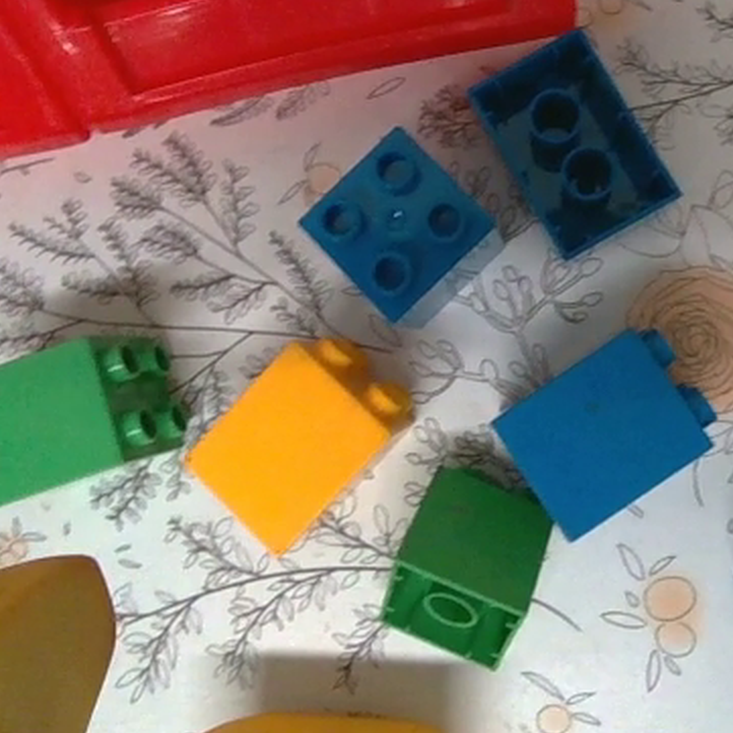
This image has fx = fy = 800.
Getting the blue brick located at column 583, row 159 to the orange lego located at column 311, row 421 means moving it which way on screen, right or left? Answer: left
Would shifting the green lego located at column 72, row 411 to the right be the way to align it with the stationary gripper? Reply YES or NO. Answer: YES
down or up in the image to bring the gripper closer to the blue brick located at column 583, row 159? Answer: up
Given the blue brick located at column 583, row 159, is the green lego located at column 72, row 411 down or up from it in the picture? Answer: down
